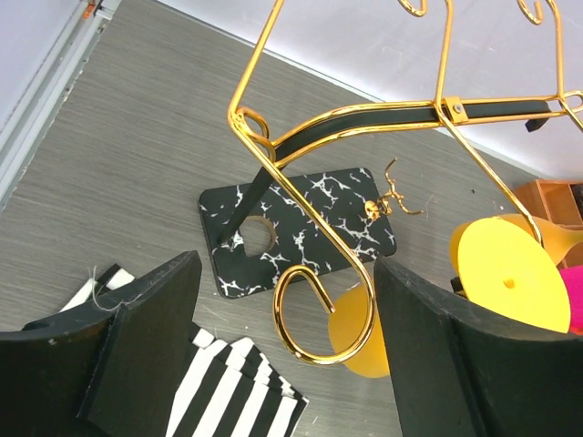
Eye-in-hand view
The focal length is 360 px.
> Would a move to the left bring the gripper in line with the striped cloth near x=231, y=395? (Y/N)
Y
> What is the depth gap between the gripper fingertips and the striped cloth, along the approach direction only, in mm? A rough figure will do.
The striped cloth is 17 mm ahead.
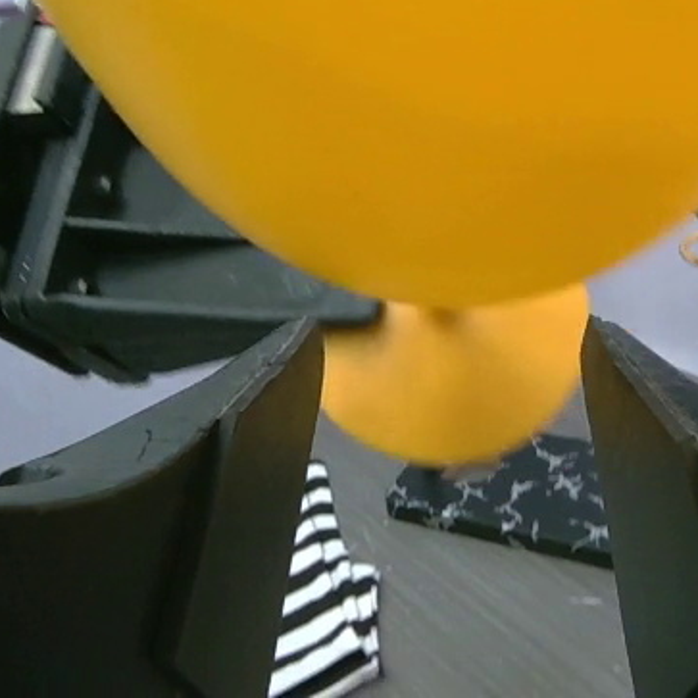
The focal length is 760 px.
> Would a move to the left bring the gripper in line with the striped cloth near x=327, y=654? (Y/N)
Y
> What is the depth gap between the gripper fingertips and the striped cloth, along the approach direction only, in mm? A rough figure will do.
The striped cloth is 31 mm ahead.
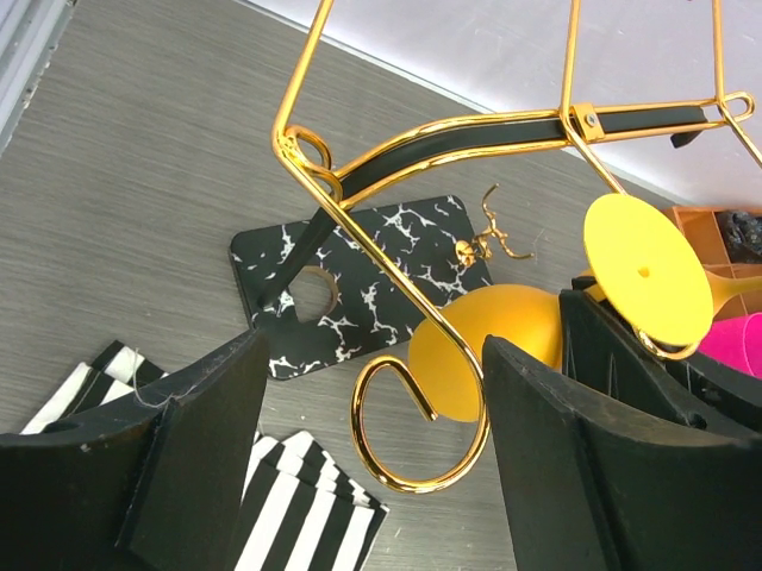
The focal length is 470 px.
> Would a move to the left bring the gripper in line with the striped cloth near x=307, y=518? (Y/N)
Y
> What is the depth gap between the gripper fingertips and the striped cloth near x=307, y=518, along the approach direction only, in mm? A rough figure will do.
The striped cloth near x=307, y=518 is 15 mm ahead.
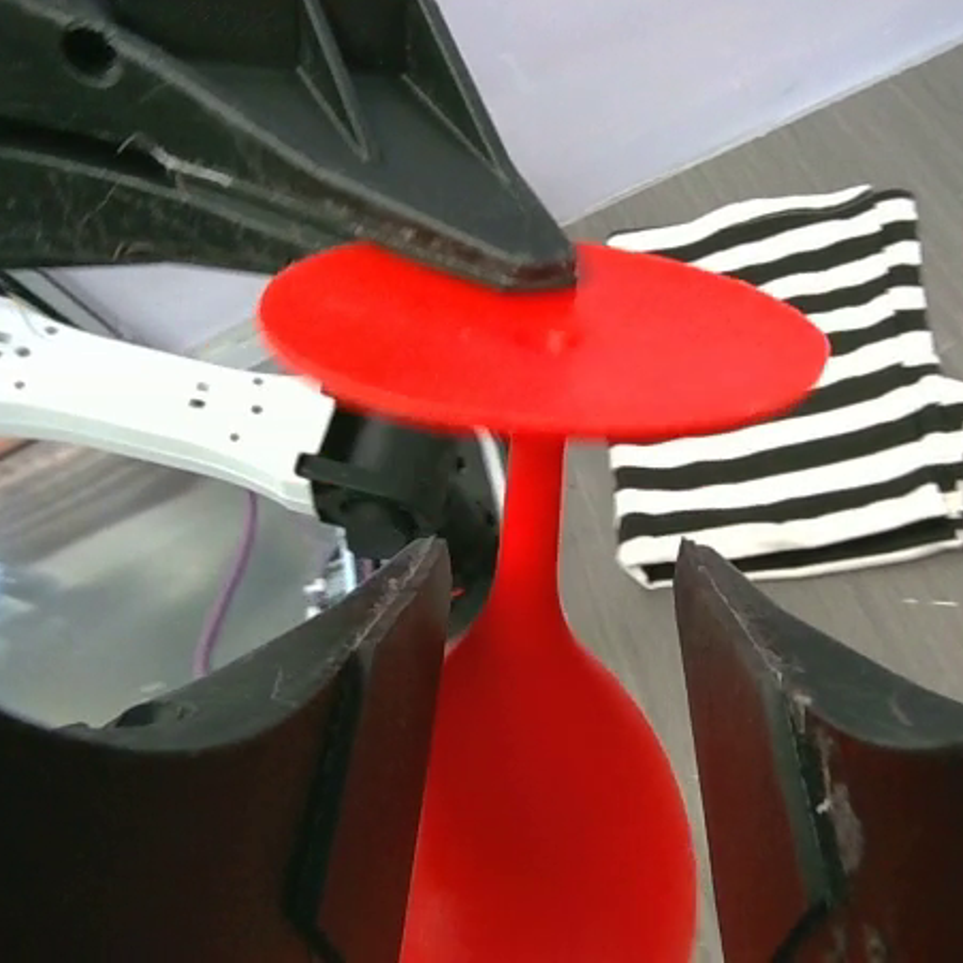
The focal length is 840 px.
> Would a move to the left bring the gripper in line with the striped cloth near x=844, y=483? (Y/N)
N
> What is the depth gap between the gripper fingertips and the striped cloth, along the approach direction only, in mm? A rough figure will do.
The striped cloth is 214 mm ahead.
